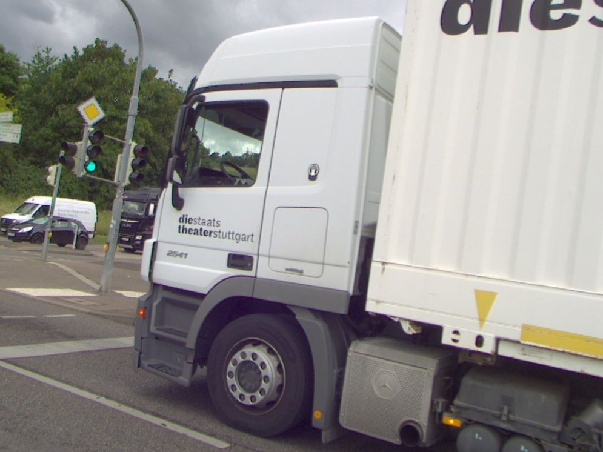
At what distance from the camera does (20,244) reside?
80.0 ft

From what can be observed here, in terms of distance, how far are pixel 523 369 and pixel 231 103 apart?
3.00m

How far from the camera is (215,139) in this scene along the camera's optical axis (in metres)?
5.00

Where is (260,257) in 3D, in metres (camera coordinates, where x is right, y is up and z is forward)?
(-0.32, -0.24, 4.74)

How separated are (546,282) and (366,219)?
4.13 ft

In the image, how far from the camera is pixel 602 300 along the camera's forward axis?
11.7ft

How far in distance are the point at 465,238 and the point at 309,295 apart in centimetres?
122

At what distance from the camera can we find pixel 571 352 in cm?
365

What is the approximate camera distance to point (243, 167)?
5.27 m

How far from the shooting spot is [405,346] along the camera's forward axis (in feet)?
15.1

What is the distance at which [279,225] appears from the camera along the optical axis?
4.71 metres

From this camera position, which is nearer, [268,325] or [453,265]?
[453,265]

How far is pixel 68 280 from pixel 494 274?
12001 millimetres

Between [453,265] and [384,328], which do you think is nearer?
[453,265]

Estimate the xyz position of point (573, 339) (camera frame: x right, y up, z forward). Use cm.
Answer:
(162, -65, 365)

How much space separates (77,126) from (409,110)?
54.8m

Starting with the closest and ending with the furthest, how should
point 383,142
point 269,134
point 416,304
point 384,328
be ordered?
point 416,304, point 383,142, point 384,328, point 269,134

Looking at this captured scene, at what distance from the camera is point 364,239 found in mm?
4354

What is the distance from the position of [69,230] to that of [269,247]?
26.2m

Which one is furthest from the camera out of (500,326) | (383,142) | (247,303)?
(247,303)

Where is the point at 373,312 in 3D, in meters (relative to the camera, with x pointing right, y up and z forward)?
(0.51, -0.59, 4.28)

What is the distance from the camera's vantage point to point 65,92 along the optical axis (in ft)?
185
